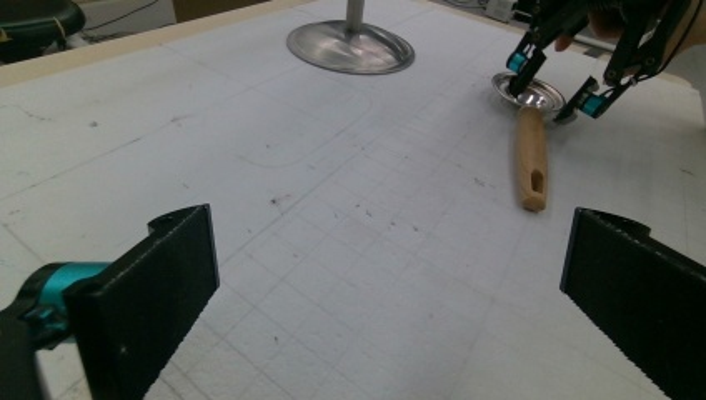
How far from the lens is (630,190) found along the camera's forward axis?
0.283 metres

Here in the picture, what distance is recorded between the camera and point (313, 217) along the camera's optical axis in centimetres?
22.1

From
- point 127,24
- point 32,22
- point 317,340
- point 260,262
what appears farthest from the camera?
point 127,24

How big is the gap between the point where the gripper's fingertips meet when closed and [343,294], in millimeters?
83

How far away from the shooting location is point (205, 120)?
281mm

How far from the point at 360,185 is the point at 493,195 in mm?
96

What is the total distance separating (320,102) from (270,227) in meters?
0.155

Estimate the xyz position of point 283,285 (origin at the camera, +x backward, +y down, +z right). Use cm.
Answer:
(-18.4, 4.3, -3.5)

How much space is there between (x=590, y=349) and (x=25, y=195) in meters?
0.316

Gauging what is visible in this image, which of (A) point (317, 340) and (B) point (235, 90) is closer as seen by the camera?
(A) point (317, 340)

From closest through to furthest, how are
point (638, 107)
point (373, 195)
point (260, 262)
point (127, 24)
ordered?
1. point (260, 262)
2. point (373, 195)
3. point (638, 107)
4. point (127, 24)

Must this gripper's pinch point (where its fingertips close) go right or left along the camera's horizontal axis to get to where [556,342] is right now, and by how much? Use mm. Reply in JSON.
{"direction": "right", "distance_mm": 92}

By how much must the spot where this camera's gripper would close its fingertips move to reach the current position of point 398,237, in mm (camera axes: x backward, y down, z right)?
(-104, 15, 18)

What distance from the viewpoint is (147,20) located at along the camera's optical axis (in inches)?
60.59

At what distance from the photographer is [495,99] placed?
0.375m

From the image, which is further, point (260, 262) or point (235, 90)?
point (235, 90)

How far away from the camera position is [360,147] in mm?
280

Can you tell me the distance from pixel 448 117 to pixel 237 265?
23.4 centimetres

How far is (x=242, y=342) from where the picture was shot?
0.525ft

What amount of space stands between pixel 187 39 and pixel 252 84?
0.398 ft

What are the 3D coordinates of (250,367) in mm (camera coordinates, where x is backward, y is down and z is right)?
(-153, 71, -44)

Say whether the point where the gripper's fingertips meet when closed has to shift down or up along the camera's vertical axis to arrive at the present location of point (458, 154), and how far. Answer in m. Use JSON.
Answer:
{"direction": "up", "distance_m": 0.044}

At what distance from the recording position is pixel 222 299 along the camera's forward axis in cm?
17.4

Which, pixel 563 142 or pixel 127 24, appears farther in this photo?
pixel 127 24

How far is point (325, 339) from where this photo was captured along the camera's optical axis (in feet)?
0.545

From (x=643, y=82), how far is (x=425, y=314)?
49.5 centimetres

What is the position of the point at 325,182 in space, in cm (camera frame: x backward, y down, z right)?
(-24.5, -1.2, -1.9)
